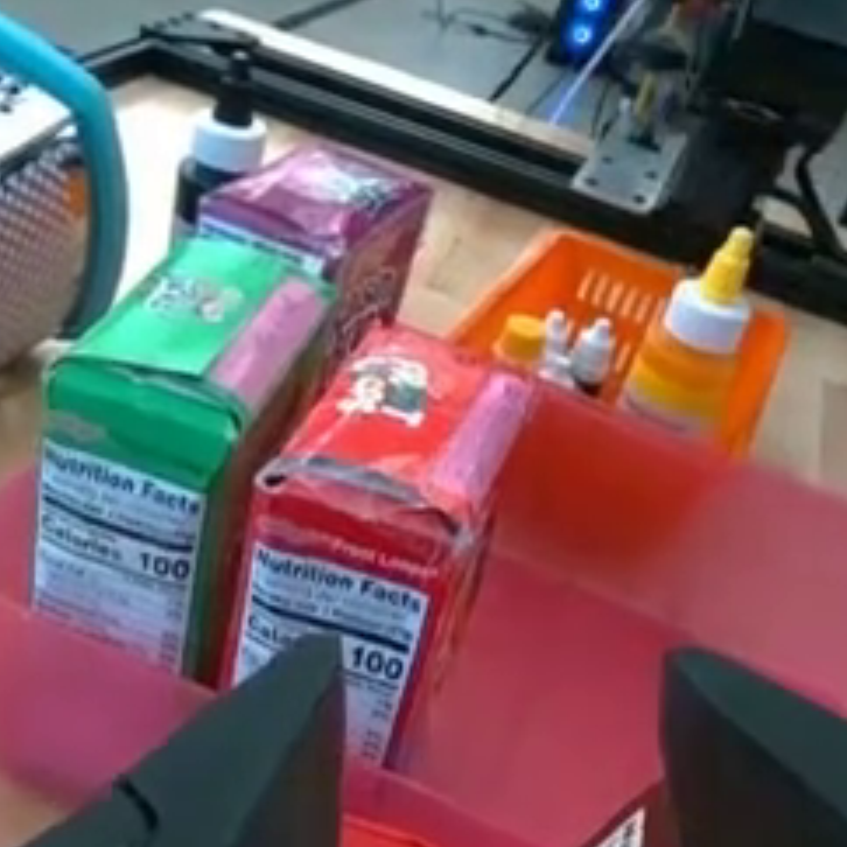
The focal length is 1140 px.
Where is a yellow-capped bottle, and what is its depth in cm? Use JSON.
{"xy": [691, 344], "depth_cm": 38.5}
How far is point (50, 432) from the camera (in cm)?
22.2
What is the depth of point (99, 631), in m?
0.247
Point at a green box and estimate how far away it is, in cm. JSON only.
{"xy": [187, 376], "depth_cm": 21.9}
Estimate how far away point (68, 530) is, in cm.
23.3
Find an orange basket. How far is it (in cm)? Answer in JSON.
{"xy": [575, 274], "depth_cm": 51.3}
